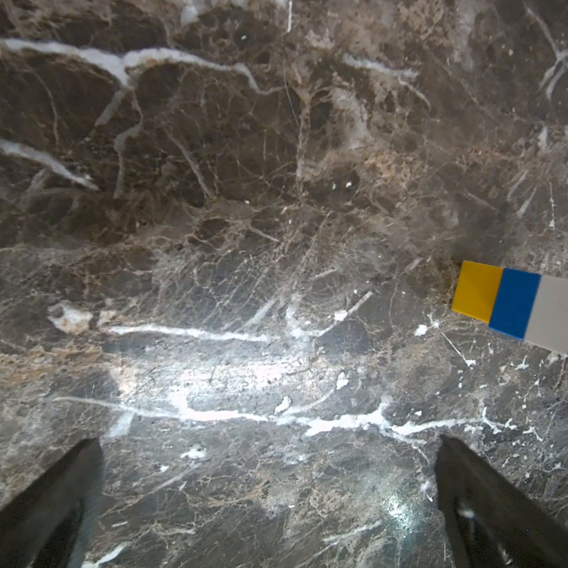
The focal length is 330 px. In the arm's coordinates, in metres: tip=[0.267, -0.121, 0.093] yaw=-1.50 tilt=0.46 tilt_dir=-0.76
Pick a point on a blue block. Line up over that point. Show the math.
Blue block: pixel (519, 283)
Going straight down, the gripper lands at: (212, 348)
Offset right in the image ≈ 0.151 m
Offset up in the image ≈ 0.030 m
Image right, in the arm's axes = (cos(yaw), sin(yaw)) = (cos(-1.50), sin(-1.50)) = (0.071, -0.997)
Image up, in the arm's axes = (-sin(yaw), cos(yaw)) = (0.997, 0.071)
Move = offset right × image right + offset up × image up = 0.151 × (0.071, -0.997) + 0.030 × (0.997, 0.071) = (0.041, -0.148) m
Goal = tip + move = (0.267, -0.121) + (0.041, -0.148) = (0.308, -0.269) m
Length of the move = √(0.041² + (-0.148)²) = 0.154 m
Lined up before the move (within 0.02 m)? 0.154 ≥ 0.02, so no
